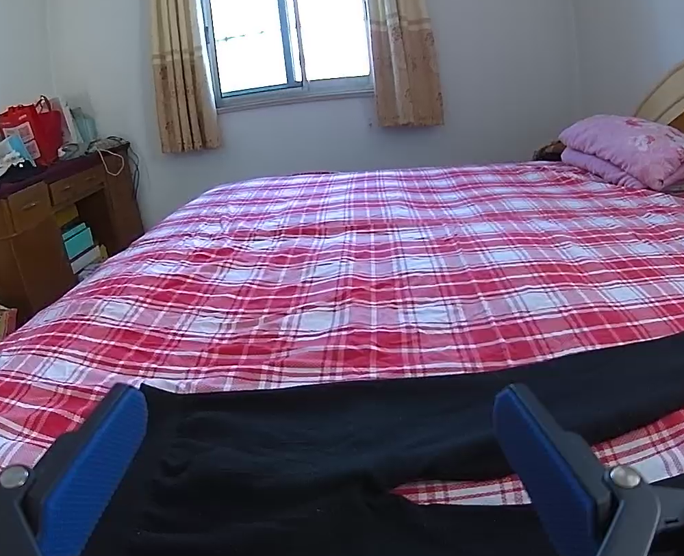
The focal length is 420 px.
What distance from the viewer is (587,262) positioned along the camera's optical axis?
0.669 m

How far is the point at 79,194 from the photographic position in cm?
188.3

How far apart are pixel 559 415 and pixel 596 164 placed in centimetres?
126.0

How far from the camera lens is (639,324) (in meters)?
0.477

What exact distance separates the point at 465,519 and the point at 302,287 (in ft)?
1.537

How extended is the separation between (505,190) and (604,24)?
1.463 metres

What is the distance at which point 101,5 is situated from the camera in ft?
6.421

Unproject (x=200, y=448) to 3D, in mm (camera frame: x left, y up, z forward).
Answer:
(130, -161, 354)

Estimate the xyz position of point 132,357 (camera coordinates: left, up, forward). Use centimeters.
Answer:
(27.8, -10.9, 50.3)

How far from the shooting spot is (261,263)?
78.3 centimetres

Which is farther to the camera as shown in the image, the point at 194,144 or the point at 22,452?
the point at 194,144

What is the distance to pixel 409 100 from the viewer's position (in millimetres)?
2074

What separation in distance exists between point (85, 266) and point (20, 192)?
61.5 cm

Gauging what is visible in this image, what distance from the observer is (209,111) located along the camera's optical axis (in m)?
2.204

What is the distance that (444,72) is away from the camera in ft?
6.917

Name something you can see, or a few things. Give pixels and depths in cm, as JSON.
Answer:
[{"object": "red plaid cover", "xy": [399, 265], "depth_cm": 73.2}, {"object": "wooden desk", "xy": [36, 224], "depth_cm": 153.6}]

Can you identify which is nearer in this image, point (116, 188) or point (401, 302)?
point (401, 302)

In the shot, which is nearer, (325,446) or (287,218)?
(325,446)
